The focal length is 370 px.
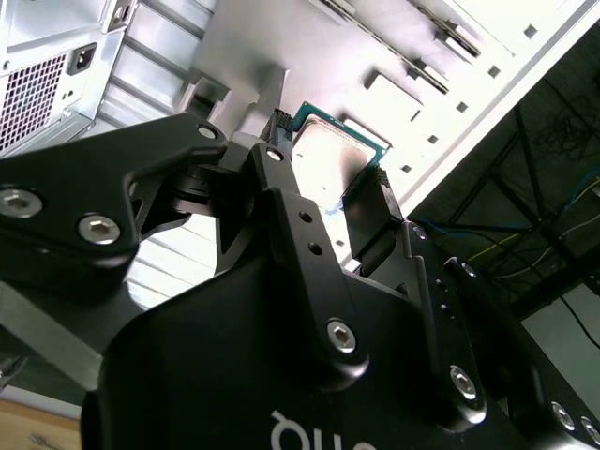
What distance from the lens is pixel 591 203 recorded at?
140.4 cm

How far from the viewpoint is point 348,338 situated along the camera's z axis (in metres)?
0.069

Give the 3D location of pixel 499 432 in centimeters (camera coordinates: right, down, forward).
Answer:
(4.4, 4.6, 8.0)

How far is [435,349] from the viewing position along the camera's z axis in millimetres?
81

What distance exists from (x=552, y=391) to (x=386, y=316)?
0.156ft

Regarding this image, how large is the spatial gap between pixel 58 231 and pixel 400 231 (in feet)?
0.327

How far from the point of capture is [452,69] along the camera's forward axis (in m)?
0.334

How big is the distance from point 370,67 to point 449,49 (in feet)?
0.221

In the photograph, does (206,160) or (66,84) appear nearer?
(206,160)

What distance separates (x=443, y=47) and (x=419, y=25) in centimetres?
3.0

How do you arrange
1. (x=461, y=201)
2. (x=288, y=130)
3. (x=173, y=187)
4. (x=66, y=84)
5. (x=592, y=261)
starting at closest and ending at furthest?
(x=173, y=187) < (x=288, y=130) < (x=66, y=84) < (x=461, y=201) < (x=592, y=261)

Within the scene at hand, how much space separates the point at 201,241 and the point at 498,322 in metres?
0.385

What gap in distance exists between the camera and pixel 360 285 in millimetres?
94

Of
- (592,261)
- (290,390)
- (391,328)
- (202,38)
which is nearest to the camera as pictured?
(290,390)

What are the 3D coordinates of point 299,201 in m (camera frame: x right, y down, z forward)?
(0.000, -0.006, 0.097)

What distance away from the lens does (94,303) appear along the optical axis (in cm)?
6.6

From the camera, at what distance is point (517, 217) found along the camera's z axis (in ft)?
4.645

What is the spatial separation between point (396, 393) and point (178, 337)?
0.044 meters

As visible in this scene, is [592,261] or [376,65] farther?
[592,261]

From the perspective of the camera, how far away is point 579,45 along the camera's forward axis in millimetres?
1102

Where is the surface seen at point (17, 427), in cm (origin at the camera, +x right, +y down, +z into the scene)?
(-71.9, 52.1, 94.2)

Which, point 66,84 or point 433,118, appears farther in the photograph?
point 433,118

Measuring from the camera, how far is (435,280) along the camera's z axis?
103mm
